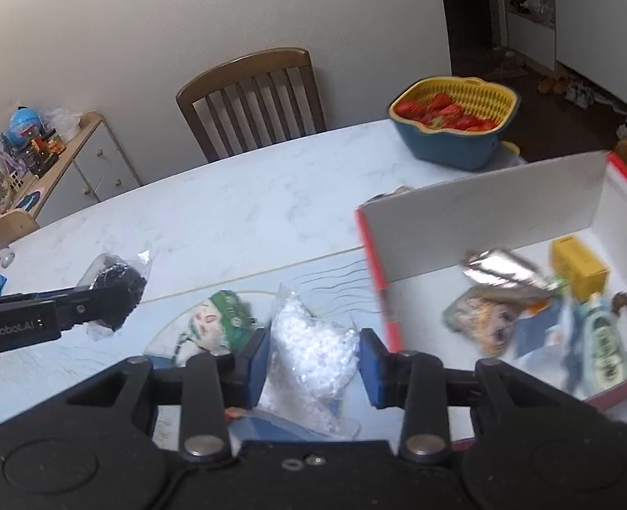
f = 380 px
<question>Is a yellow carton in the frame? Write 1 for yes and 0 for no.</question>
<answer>1</answer>
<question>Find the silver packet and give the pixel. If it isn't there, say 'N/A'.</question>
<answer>(501, 266)</answer>
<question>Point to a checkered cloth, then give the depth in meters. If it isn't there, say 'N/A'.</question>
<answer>N/A</answer>
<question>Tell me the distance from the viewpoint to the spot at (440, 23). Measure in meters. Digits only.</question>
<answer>1.10</answer>
